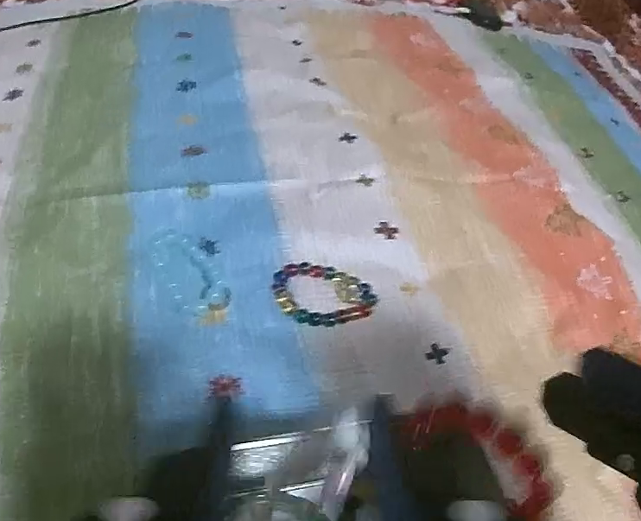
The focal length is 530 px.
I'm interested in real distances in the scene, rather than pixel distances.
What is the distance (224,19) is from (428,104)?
0.300 metres

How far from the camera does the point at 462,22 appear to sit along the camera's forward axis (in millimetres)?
789

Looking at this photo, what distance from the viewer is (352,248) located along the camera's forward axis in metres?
0.407

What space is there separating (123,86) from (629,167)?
0.623 metres

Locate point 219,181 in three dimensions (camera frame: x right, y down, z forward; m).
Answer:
(-0.084, -0.067, 0.437)

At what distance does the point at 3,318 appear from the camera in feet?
1.014

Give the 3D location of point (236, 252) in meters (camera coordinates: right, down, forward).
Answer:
(-0.062, -0.006, 0.391)

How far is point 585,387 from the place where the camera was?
0.465ft

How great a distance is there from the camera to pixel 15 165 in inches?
16.15

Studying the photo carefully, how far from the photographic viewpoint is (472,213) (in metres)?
0.459

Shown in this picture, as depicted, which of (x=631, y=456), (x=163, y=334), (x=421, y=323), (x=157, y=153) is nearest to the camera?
(x=631, y=456)

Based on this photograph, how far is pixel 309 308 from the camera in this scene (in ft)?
1.203

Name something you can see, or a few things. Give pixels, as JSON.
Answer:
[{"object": "red bead bracelet", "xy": [508, 449]}]

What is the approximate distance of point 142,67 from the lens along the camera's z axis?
0.542 metres

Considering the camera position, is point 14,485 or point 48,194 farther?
point 48,194

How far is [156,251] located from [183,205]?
54mm

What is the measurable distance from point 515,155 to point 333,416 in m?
0.370

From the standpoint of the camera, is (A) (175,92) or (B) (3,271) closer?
(B) (3,271)
